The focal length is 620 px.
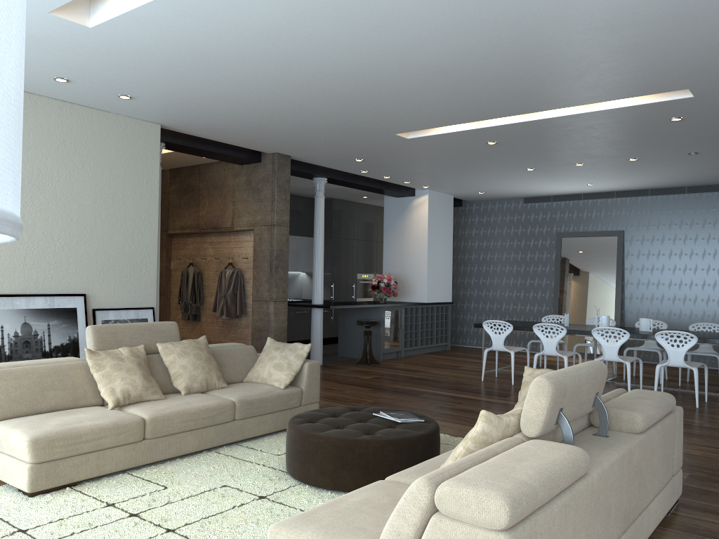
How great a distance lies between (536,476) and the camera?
80.6 inches

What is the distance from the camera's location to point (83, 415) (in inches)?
163

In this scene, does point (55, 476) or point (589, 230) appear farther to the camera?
point (589, 230)

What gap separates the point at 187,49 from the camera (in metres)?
4.58

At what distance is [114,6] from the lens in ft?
13.2

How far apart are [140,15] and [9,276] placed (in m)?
2.92

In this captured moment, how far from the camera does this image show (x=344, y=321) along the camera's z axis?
422 inches

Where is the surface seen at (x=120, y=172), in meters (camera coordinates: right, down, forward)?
(-2.48, -1.01, 6.47)

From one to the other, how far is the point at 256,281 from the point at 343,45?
4535 mm

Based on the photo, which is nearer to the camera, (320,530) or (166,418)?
(320,530)

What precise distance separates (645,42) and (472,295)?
8725 millimetres

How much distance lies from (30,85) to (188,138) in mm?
2151

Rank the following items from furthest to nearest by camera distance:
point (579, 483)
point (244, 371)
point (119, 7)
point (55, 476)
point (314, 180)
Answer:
1. point (314, 180)
2. point (244, 371)
3. point (119, 7)
4. point (55, 476)
5. point (579, 483)

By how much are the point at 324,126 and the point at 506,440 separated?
195 inches

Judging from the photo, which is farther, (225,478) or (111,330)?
(111,330)

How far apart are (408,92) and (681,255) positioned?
7.10 meters

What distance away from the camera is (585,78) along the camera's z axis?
505 cm

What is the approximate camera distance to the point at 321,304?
948 centimetres

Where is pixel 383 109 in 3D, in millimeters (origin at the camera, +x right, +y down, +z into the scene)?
(230, -1564, 6095)

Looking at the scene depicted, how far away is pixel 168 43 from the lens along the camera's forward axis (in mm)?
4474

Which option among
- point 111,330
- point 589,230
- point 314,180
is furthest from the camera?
point 589,230

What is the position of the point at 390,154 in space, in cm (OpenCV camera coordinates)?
(41, -152, 826)

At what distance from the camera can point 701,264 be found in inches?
402
